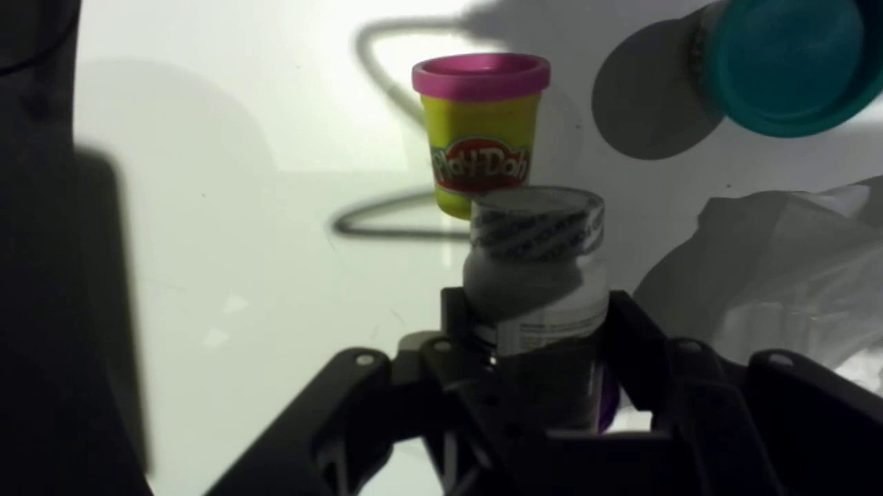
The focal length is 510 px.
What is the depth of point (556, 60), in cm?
20.7
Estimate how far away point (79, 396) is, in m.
0.317
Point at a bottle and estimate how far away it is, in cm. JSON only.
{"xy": [534, 271], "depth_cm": 14.3}
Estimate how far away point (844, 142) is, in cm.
20.6
